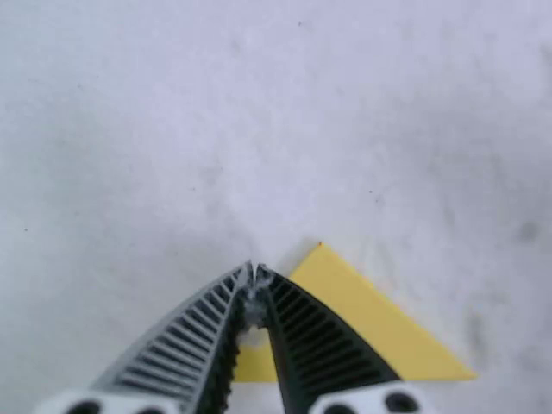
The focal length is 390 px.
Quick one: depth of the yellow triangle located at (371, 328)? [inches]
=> Approx. 5.3 inches
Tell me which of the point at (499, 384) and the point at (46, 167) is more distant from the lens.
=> The point at (46, 167)
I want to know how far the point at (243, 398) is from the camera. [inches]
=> Approx. 5.7 inches
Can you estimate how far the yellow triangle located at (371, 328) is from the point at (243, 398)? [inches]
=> Approx. 2.1 inches
